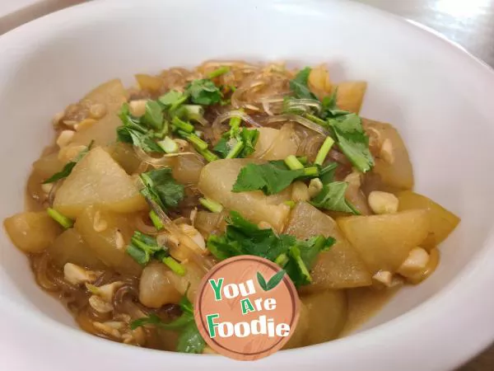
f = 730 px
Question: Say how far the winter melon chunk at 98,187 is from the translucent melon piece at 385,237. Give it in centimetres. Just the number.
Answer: 11.8

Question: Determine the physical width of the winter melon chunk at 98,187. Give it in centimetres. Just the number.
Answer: 3.3

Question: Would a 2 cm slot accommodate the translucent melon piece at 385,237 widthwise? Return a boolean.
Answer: False

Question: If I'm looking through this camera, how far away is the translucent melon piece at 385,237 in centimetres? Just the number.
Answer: 29.1

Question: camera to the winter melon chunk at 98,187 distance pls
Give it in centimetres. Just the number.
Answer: 30.1

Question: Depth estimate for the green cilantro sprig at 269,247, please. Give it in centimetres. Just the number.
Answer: 28.2

